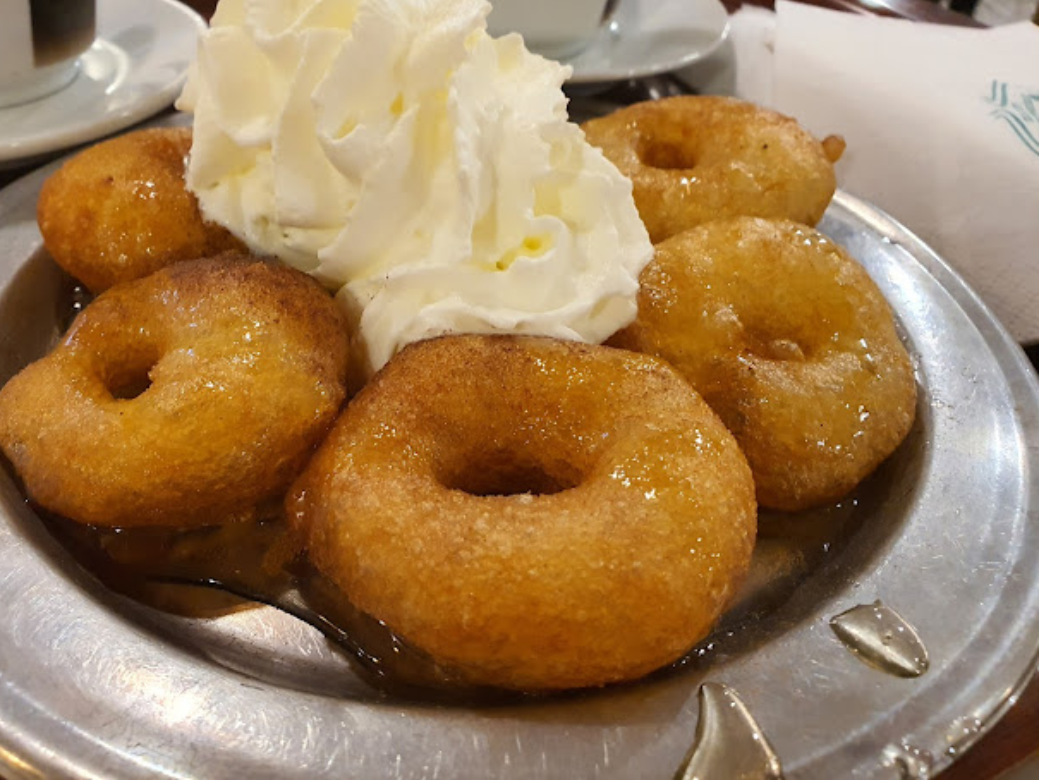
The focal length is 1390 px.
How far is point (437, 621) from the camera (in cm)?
22.6
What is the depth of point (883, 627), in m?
0.236
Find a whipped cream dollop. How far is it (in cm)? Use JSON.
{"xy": [407, 157], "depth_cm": 27.7}
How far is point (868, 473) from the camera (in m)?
0.272
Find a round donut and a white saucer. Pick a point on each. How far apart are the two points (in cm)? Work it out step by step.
Round donut: at (529, 511), depth ≈ 23.4 cm
White saucer: at (634, 26), depth ≈ 45.3 cm
Offset in the image plane ≈ 13.9 cm
Depth offset = 45.3 − 23.4 = 21.9 cm
Distance = √(offset in the image plane² + depth offset²) = √(13.9² + 21.9²) = 25.9 cm
